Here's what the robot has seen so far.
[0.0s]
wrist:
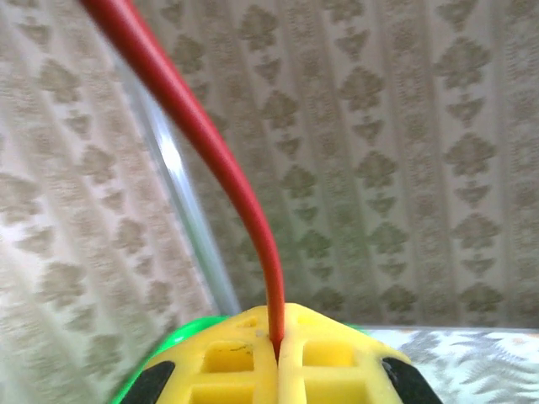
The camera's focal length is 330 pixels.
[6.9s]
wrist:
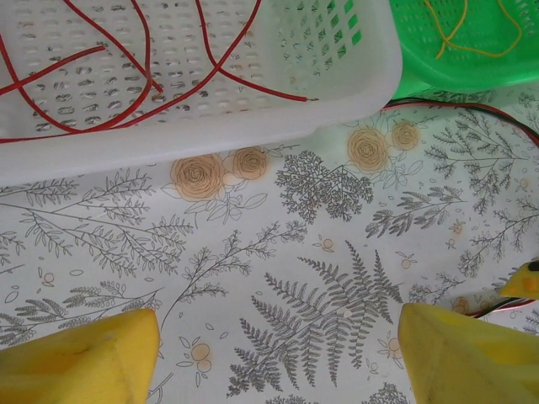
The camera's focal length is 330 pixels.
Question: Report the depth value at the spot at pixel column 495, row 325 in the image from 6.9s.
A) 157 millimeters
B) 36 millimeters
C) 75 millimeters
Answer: C

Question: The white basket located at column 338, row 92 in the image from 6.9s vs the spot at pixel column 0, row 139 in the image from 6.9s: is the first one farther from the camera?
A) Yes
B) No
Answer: B

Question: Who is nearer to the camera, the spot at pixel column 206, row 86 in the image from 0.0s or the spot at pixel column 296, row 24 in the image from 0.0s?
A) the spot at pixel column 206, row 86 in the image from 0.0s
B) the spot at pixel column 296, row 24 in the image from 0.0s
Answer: B

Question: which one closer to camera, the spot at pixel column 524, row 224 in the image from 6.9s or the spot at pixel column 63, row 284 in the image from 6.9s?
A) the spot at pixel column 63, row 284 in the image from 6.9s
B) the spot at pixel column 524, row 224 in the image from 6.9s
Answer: A

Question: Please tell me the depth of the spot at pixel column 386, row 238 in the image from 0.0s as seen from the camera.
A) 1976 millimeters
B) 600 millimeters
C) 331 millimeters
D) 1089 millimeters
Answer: B

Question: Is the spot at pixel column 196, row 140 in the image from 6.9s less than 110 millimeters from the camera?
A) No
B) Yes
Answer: A

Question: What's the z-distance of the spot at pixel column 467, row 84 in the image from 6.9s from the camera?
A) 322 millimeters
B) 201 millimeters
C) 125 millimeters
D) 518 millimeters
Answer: B

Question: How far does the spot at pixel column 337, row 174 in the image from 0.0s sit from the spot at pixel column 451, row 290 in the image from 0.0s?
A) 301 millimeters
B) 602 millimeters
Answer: A

